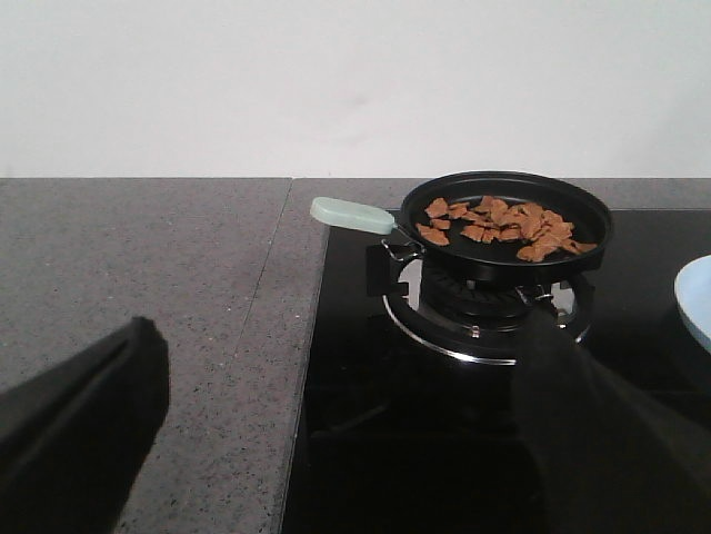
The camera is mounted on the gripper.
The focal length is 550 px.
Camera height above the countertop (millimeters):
299
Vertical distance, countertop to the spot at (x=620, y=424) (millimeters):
234
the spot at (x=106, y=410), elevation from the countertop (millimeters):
233
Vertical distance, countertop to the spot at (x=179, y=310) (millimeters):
0
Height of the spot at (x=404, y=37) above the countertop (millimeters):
173
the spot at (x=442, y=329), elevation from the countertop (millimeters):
19
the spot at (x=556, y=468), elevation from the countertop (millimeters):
216
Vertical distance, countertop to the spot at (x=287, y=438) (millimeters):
0
